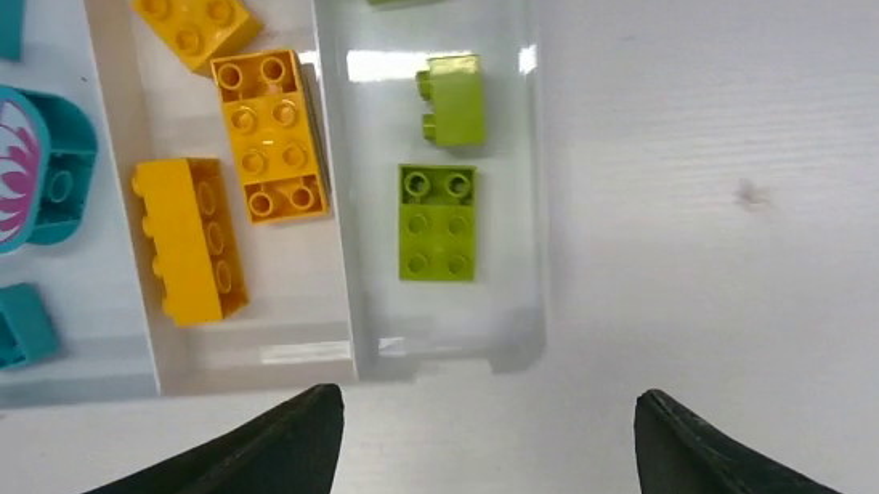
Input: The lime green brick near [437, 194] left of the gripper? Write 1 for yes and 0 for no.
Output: 1
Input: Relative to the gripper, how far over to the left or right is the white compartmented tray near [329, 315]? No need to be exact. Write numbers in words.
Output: seven centimetres to the left
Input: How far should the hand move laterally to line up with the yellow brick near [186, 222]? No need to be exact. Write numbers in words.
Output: twelve centimetres to the left
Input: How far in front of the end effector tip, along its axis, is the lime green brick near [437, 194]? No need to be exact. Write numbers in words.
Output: twelve centimetres
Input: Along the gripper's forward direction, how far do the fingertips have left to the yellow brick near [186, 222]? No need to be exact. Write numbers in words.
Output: ten centimetres
